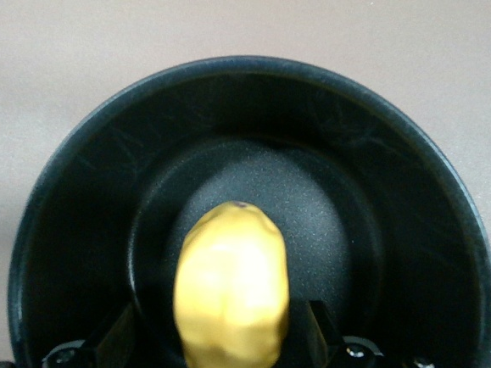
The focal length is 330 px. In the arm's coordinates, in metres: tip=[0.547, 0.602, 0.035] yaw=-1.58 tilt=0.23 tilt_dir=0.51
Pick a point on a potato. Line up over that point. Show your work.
Potato: at (232, 295)
Spot straight below the gripper: (220, 310)
Error right in the picture ≈ 0.009 m
Error up in the picture ≈ 0.012 m
Picture right, in the arm's axes = (cos(yaw), sin(yaw)) = (cos(-1.58), sin(-1.58)) = (-0.009, -1.000)
Picture up, in the arm's axes = (-sin(yaw), cos(yaw)) = (1.000, -0.009)
Move = error right * picture right + error up * picture up = 0.009 * (-0.009, -1.000) + 0.012 * (1.000, -0.009) = (0.012, -0.009) m
Goal = tip + move = (0.547, 0.602) + (0.012, -0.009) = (0.559, 0.593) m
Distance to move = sqrt(0.012^2 + (-0.009)^2) = 0.015 m
Lined up already (within 0.02 m)? 0.015 < 0.02, so yes
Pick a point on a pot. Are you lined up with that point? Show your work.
Pot: at (393, 198)
Spot straight below the gripper: (220, 310)
Error right in the picture ≈ 0.085 m
Error up in the picture ≈ 0.054 m
Picture right, in the arm's axes = (cos(yaw), sin(yaw)) = (cos(-1.58), sin(-1.58)) = (-0.009, -1.000)
Picture up, in the arm's axes = (-sin(yaw), cos(yaw)) = (1.000, -0.009)
Move = error right * picture right + error up * picture up = 0.085 * (-0.009, -1.000) + 0.054 * (1.000, -0.009) = (0.053, -0.085) m
Goal = tip + move = (0.547, 0.602) + (0.053, -0.085) = (0.600, 0.517) m
Distance to move = sqrt(0.053^2 + (-0.085)^2) = 0.100 m
Lined up (within 0.02 m)? 0.100 >= 0.02, so no
